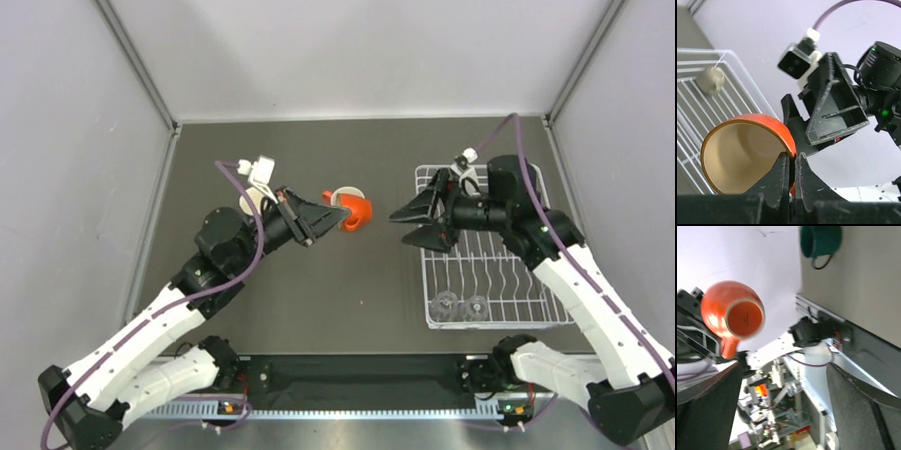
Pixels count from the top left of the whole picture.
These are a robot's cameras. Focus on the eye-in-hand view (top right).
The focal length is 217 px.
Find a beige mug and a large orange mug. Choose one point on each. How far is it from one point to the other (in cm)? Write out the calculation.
Beige mug: pixel (711, 79), depth ≈ 58.5 cm
Large orange mug: pixel (744, 156), depth ≈ 17.0 cm
Difference in the image plane ≈ 23.8 cm
Depth difference = 58.5 - 17.0 = 41.5 cm
Distance = √(difference in the image plane² + depth difference²) = √(23.8² + 41.5²) = 47.8 cm
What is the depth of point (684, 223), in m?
0.032
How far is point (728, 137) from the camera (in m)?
0.159
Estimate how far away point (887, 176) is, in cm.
79.4
